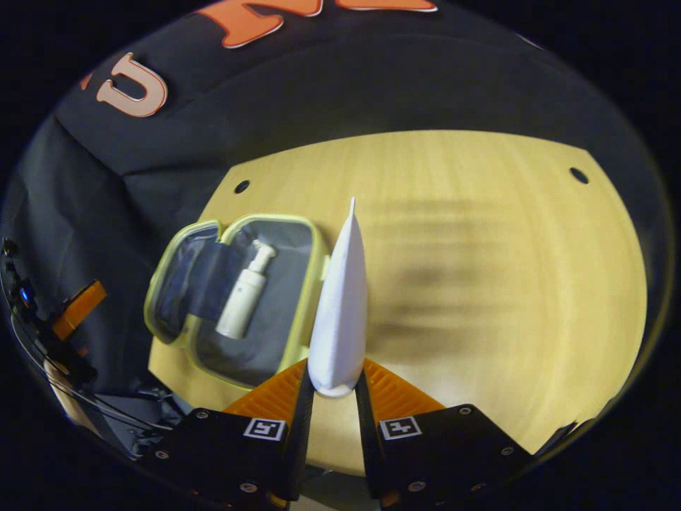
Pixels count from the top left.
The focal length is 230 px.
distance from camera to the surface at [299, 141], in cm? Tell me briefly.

The distance between the lens and the surface at [299, 141] is 51.9 cm.

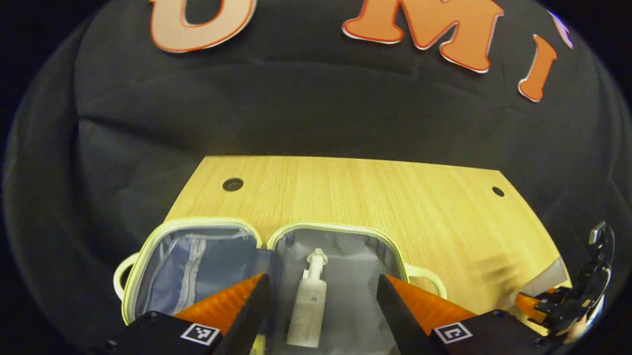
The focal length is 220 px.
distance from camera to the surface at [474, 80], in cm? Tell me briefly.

The distance between the lens and the surface at [474, 80] is 39.2 cm.

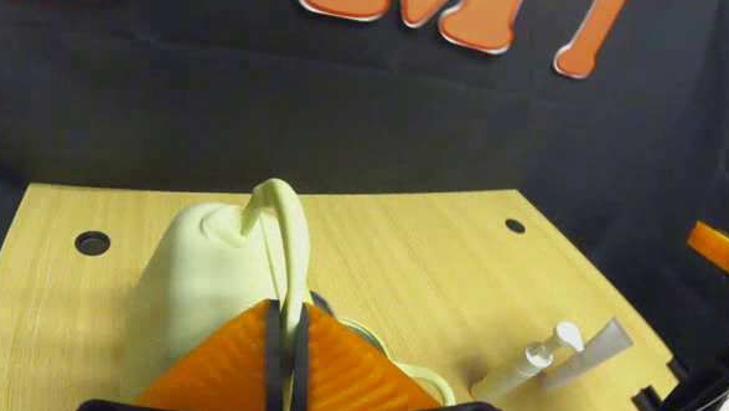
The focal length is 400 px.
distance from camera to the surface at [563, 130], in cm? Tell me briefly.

The distance between the lens and the surface at [563, 130] is 64.3 cm.

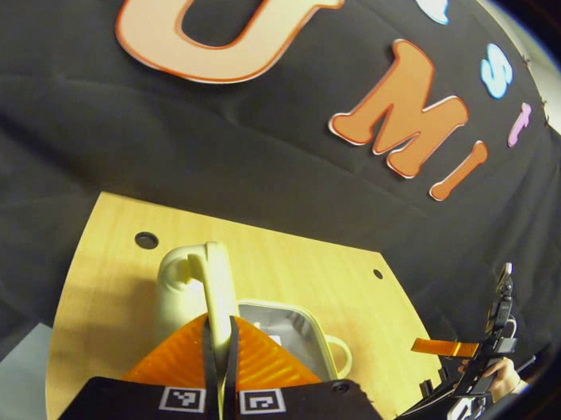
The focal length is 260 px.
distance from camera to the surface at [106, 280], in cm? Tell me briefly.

The distance between the lens and the surface at [106, 280] is 38.8 cm.

